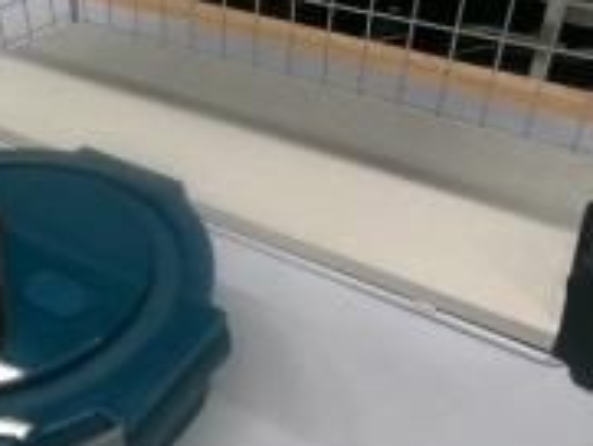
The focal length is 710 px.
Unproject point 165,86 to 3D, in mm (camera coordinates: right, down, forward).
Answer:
(-86, -88, 454)

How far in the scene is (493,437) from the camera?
0.893 feet

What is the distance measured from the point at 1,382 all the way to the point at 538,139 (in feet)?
1.136

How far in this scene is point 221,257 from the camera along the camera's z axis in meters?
0.343

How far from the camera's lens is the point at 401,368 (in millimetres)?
295

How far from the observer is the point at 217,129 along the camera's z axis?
1.361ft

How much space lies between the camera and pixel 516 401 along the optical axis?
11.33 inches

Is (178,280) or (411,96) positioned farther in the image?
(411,96)

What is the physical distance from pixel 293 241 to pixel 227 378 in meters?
0.083

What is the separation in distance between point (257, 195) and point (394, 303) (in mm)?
90

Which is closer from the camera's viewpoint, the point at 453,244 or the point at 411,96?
the point at 453,244

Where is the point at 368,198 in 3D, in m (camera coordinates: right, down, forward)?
(0.035, -0.013, 0.368)

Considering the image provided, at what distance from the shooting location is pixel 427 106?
46.1 centimetres

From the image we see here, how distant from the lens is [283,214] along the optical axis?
0.353 metres

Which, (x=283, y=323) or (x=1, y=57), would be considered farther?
(x=1, y=57)

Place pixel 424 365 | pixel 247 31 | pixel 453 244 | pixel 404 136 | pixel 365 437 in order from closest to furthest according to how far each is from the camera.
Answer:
pixel 365 437 → pixel 424 365 → pixel 453 244 → pixel 404 136 → pixel 247 31

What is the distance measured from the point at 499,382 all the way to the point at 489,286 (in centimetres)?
4.4

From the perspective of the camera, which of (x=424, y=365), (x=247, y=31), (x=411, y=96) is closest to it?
(x=424, y=365)

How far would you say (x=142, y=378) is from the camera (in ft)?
0.626

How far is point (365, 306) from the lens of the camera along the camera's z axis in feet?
1.060

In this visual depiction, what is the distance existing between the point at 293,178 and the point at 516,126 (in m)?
0.155

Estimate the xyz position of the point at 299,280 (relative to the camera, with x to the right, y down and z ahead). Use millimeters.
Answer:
(1, 26, 334)

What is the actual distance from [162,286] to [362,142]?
220mm
